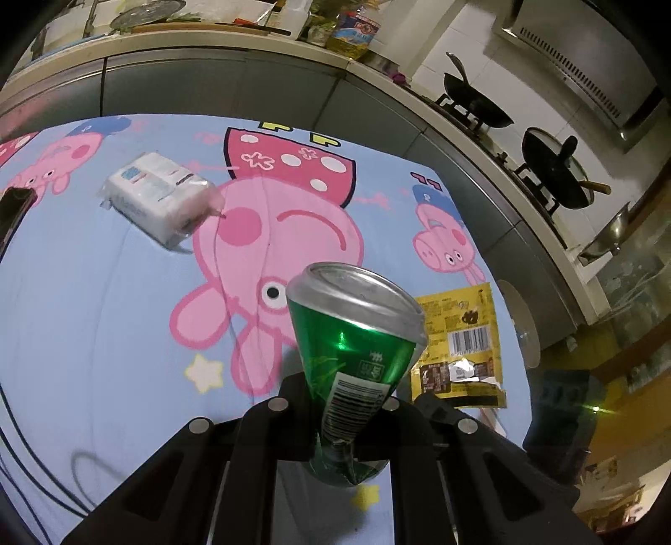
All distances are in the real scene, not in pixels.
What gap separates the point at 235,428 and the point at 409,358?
5.8 cm

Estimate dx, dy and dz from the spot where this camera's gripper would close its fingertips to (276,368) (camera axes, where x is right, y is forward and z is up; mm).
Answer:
(-40, 50, -25)

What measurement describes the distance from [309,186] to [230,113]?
553 mm

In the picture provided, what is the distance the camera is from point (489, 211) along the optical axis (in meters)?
0.581

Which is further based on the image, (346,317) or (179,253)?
(179,253)

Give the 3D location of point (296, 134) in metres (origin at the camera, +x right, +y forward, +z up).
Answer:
(-0.056, 0.361, 0.248)

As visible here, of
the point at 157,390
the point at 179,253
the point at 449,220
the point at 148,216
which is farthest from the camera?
the point at 449,220

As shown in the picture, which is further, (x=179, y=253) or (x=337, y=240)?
(x=337, y=240)

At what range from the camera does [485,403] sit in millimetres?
153

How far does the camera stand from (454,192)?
629 mm

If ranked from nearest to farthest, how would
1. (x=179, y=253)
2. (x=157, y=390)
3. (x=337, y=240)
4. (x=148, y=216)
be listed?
(x=157, y=390)
(x=148, y=216)
(x=179, y=253)
(x=337, y=240)

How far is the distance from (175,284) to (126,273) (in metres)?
0.046

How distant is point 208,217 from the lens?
0.703 feet

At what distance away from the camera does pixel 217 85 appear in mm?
474

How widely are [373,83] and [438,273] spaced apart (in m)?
0.699

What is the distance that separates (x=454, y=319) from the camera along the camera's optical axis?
0.190m

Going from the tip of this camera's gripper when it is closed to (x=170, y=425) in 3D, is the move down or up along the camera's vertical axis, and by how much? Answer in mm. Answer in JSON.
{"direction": "down", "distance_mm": 56}

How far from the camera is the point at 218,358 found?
0.541 ft

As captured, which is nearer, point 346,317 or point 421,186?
point 346,317

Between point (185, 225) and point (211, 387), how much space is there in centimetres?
13.6

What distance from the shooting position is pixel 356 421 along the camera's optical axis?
0.071 metres

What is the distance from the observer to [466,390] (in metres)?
0.166

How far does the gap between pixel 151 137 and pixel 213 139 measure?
91 millimetres

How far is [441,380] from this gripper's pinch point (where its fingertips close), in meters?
0.107

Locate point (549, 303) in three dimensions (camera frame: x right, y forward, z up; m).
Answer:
(0.609, 0.526, -0.043)

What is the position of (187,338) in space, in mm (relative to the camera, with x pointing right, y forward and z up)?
(-102, 161, -36)

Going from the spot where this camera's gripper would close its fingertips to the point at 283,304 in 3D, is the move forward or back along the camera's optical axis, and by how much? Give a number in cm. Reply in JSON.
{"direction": "forward", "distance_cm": 7.7}
